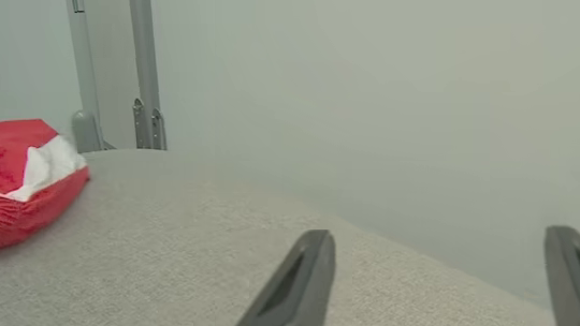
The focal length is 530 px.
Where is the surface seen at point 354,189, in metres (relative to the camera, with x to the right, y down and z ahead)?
(0.101, 0.041, 0.834)

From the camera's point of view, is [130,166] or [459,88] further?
[459,88]

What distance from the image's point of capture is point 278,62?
0.896 m

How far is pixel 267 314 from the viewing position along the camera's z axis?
0.087 meters

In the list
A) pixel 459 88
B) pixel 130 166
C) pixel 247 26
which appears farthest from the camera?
pixel 247 26

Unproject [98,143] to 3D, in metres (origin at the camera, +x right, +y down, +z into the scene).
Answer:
(-0.363, -0.036, 1.156)

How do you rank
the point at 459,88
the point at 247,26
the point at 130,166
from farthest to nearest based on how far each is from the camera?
the point at 247,26 > the point at 459,88 > the point at 130,166

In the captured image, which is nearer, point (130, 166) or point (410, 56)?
point (130, 166)

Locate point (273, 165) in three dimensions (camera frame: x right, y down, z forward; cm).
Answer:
(-2.6, 0.6, 97.3)

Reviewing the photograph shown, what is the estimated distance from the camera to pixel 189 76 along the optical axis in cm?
109.5

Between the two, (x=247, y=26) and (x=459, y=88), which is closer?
(x=459, y=88)

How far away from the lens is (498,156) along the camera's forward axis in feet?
2.067

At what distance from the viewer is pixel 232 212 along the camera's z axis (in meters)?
0.471

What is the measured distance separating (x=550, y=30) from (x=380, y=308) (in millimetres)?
394

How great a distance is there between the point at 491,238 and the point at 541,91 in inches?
8.22

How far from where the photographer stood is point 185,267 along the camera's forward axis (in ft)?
1.262

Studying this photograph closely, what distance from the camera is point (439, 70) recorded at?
66.8 cm

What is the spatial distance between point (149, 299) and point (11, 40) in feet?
2.681

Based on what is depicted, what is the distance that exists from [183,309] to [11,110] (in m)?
0.833

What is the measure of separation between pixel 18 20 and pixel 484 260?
2.818 ft

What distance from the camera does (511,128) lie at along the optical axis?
60.9 cm

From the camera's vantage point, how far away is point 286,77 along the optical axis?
2.919 ft

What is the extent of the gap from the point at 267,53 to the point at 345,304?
2.077 feet
